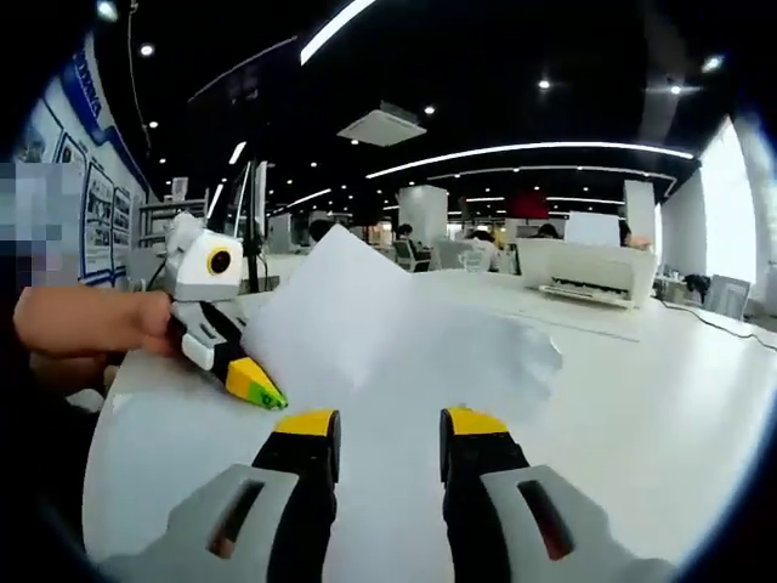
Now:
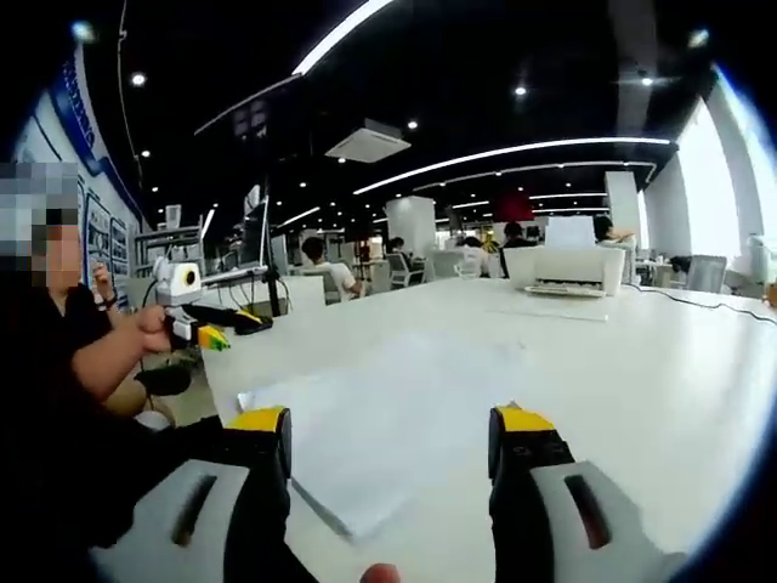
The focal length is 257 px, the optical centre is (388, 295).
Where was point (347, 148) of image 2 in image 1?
[361, 130]
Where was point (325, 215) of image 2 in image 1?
[336, 198]
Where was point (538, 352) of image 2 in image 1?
[559, 387]
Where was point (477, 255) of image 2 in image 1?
[486, 248]
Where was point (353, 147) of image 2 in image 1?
[367, 129]
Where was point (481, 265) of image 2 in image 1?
[490, 259]
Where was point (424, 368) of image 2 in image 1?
[370, 397]
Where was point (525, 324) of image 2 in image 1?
[539, 336]
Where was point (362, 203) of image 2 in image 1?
[374, 188]
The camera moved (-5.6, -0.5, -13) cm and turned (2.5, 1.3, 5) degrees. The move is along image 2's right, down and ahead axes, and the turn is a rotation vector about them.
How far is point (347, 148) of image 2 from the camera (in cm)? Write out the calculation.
In image 1: (361, 130)
Lens distortion: too large to triangulate
Depth ≈ 315.9 cm
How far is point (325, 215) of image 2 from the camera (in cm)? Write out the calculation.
In image 1: (336, 198)
Lens distortion: small
Without the rotation = (336, 198) rotated by (-2.5, -1.3, -5) degrees = (323, 215)
Parallax in x = 323 - 325 = -2 px, too small to triangulate
Depth ≈ 536.9 cm
